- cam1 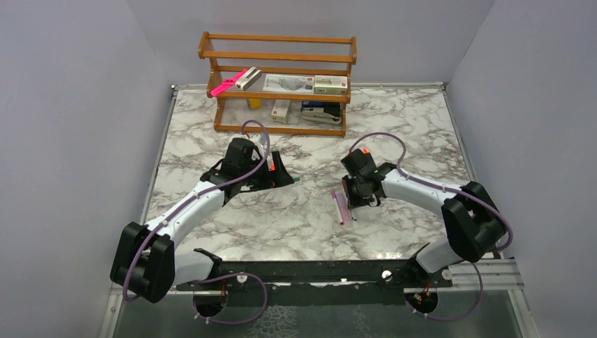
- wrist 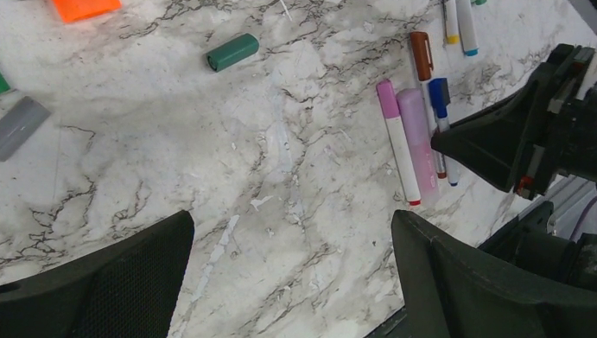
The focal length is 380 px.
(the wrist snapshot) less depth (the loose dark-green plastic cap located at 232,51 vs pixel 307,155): The loose dark-green plastic cap located at 232,51.
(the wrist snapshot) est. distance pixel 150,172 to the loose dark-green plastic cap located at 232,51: 8 centimetres.
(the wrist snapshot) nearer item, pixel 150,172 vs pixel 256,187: Pixel 150,172.
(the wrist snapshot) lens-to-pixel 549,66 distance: 23 centimetres.
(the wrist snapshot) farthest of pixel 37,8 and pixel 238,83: Pixel 238,83.
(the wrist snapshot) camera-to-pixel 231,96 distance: 24 centimetres.
